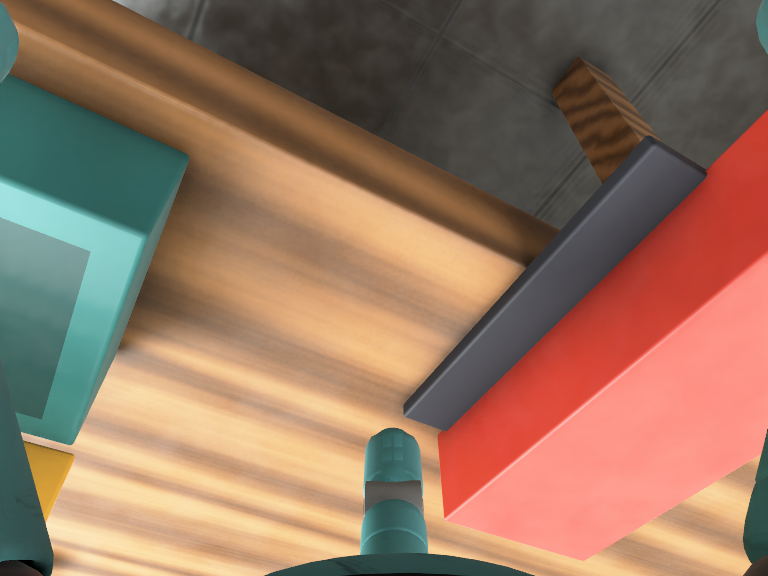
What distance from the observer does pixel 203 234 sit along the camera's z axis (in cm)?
27.4

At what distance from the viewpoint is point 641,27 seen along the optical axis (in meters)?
0.940

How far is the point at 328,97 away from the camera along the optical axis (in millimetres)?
1013

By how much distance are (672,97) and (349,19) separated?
0.565 meters

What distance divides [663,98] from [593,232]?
2.952 ft

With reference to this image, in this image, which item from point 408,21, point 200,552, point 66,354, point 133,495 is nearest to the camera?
point 66,354

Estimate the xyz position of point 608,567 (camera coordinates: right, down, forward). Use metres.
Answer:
(0.188, 0.233, 0.493)

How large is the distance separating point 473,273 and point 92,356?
17.3 cm

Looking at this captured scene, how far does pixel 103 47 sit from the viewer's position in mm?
232

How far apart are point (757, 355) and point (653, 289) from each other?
47 millimetres

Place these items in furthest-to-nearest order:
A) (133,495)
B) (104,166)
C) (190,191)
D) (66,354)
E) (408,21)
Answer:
(408,21) > (133,495) > (190,191) > (66,354) > (104,166)

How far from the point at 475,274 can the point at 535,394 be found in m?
0.066

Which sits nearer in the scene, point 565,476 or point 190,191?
point 190,191

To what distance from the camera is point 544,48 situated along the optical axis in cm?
96.1

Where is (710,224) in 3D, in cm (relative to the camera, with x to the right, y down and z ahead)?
(12.9, -2.5, 23.3)

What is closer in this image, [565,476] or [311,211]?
[311,211]

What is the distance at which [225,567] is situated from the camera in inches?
19.36

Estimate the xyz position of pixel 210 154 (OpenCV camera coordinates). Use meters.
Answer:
(-0.073, -0.056, 0.248)

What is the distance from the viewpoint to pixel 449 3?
0.917 meters

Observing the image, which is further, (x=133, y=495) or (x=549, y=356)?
(x=133, y=495)

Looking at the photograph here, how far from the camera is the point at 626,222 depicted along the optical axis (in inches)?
10.16

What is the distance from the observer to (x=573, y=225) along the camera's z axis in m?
0.263

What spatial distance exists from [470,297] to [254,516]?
0.844 feet
